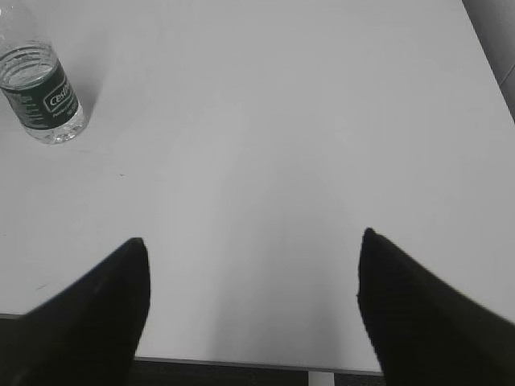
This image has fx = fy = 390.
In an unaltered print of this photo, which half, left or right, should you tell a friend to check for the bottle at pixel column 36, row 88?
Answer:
left
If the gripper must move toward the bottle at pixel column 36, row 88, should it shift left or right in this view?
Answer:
left
